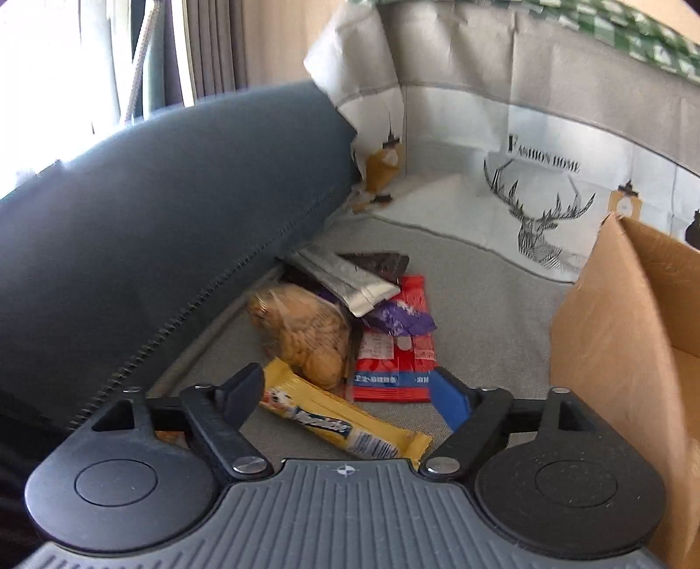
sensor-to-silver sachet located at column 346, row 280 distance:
0.25 m
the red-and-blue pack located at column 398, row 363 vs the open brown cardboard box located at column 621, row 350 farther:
The red-and-blue pack
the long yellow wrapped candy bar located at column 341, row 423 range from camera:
0.19 m
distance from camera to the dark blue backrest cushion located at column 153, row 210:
0.19 m
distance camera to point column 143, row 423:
0.07 m
